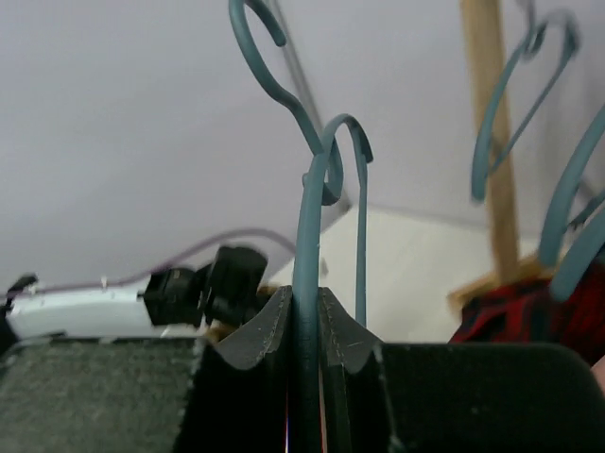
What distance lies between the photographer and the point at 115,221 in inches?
34.26

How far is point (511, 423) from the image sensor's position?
0.123 ft

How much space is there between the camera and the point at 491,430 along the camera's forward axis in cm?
3.7

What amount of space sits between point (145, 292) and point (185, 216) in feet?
1.651

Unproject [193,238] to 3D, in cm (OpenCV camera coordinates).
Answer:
(-30.1, -3.1, 100.1)

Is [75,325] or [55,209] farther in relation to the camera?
[55,209]

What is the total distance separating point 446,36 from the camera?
70.9 centimetres

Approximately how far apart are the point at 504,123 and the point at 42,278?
0.947 meters

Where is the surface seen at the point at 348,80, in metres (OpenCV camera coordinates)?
(0.116, -0.448, 0.959)

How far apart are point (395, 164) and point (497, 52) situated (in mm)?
555

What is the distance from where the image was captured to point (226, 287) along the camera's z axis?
507mm

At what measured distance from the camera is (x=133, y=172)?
0.865m

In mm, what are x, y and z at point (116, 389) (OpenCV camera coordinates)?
(-19, 14, 38)

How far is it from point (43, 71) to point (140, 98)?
0.182 metres

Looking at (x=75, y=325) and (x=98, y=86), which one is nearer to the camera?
(x=75, y=325)

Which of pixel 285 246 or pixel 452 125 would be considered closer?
pixel 452 125

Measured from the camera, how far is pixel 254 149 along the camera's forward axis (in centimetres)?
106.0

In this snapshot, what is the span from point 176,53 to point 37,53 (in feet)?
0.901

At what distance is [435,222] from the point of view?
1011 mm

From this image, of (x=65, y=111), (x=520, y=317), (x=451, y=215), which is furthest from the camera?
(x=451, y=215)

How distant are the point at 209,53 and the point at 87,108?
1.051ft

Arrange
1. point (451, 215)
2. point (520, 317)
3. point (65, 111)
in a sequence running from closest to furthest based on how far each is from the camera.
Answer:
point (520, 317) → point (65, 111) → point (451, 215)

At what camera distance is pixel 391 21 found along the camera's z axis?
767mm
